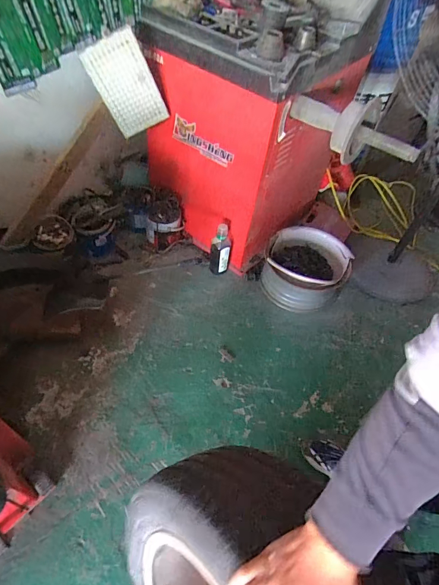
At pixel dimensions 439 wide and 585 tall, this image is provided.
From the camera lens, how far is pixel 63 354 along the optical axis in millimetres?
1223

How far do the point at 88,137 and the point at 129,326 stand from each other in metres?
0.749

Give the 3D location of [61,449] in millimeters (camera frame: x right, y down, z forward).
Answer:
(-494, 491, 1033)

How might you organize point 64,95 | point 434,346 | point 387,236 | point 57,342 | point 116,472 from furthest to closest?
point 387,236, point 64,95, point 57,342, point 116,472, point 434,346

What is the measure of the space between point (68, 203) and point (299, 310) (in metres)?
1.094

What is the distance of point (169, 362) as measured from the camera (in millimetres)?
1274

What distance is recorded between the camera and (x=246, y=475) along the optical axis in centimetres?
54.1

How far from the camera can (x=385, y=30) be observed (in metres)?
1.331

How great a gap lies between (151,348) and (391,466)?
107.5cm

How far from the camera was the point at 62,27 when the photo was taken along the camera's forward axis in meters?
1.261

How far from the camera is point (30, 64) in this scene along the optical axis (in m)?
1.237

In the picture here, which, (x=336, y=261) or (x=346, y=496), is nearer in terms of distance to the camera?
(x=346, y=496)

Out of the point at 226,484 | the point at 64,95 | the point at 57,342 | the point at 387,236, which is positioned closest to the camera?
the point at 226,484

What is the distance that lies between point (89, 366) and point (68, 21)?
1200 mm

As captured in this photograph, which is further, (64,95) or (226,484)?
(64,95)

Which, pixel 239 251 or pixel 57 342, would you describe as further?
pixel 239 251

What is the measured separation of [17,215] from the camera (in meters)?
1.444

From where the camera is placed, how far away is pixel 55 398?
3.720 feet

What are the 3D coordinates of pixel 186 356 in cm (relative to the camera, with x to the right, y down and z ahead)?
(-12.6, 24.3, 129.4)

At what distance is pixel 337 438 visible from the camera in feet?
3.712

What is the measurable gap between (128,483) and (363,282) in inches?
49.66

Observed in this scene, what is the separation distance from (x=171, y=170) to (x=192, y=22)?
50.2cm

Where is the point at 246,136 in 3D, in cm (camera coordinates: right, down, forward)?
(8.6, -49.9, 118.9)
